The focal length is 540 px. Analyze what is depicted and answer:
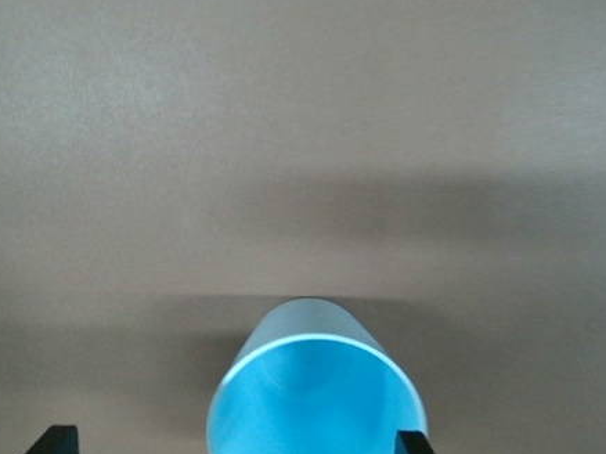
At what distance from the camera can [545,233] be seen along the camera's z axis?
0.863 ft

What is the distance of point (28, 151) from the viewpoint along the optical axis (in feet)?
0.818

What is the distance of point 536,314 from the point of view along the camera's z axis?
0.269 meters

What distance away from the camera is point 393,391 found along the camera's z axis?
0.705ft

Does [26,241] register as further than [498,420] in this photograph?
No

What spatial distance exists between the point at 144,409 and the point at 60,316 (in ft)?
0.211

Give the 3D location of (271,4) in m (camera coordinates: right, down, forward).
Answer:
(-0.014, -0.099, 0.244)

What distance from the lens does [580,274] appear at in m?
0.266

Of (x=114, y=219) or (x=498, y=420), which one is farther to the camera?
(x=498, y=420)

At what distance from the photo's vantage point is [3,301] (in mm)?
259

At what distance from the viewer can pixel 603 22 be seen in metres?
0.251

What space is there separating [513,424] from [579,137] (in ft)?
0.477

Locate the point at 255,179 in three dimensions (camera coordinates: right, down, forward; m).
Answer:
(-0.023, -0.022, 0.255)

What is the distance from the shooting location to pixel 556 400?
0.904 feet

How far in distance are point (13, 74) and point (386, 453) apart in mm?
234

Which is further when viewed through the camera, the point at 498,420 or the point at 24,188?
the point at 498,420

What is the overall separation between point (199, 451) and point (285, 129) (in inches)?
6.75

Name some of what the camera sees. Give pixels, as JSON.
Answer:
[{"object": "cup", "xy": [316, 433]}]
